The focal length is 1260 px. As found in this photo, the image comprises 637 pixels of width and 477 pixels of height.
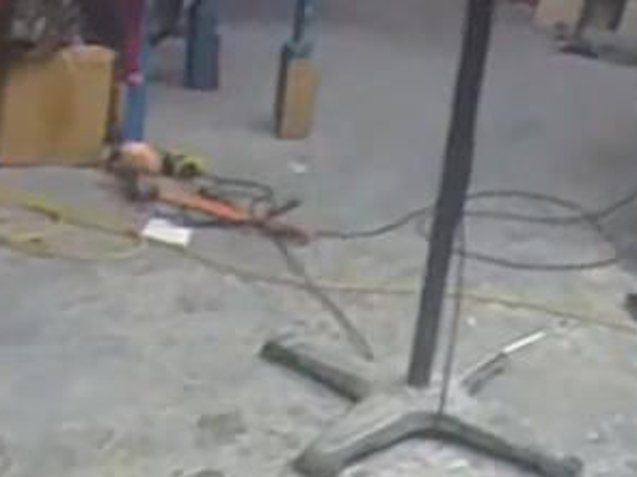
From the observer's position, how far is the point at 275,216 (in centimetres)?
261.6

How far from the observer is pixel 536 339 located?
2.205 meters

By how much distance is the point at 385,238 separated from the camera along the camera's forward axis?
2586 millimetres

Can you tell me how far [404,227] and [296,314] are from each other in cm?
47.9

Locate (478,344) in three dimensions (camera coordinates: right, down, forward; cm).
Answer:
(26.3, 17.4, 206.3)

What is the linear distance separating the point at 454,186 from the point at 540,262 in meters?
0.715

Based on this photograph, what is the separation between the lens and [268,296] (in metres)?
2.198

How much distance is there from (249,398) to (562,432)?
0.464 metres

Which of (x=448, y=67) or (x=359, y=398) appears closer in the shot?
(x=359, y=398)

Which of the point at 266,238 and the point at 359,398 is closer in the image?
the point at 359,398

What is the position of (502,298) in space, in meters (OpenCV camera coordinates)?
(0.341, 0.112, 2.333)

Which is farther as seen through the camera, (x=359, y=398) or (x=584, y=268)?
(x=584, y=268)

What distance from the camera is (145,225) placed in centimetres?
244.4

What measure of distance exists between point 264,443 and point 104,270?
0.676 m

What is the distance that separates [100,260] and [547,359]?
0.829 metres

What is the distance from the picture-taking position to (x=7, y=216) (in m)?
2.422

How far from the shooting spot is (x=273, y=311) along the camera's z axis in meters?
2.180

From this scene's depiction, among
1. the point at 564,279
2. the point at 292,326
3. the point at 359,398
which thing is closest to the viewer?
the point at 359,398

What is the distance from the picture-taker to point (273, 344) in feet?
6.575

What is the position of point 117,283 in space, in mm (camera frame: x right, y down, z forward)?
(-355, 81, 2245)

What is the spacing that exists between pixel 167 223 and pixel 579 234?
32.53 inches

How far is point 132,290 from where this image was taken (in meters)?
2.230

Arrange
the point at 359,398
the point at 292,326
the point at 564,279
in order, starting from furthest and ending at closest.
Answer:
the point at 564,279 → the point at 292,326 → the point at 359,398
